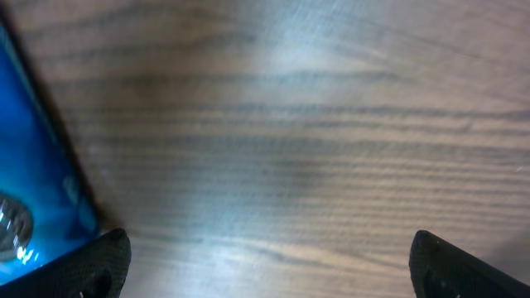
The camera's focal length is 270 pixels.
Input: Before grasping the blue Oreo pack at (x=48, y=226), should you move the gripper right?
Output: no
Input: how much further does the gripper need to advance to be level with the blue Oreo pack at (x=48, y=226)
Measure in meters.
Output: approx. 0.023 meters
